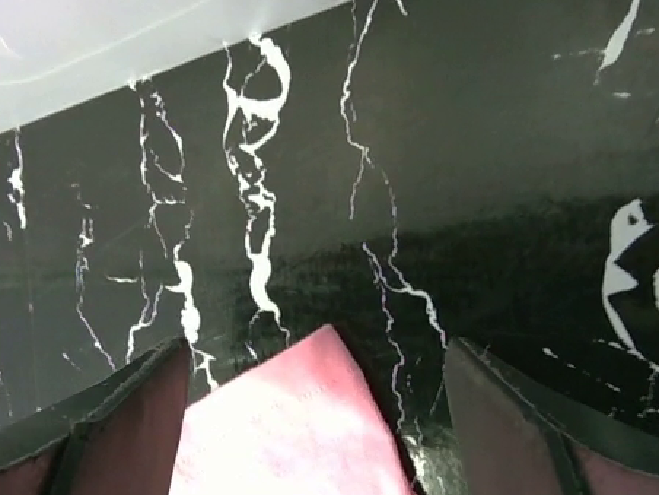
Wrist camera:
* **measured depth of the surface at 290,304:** 0.18 metres.
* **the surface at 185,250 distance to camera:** 0.20 metres.
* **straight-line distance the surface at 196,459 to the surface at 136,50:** 0.14 metres.
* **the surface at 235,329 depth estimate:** 0.19 metres.
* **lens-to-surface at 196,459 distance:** 0.19 metres.
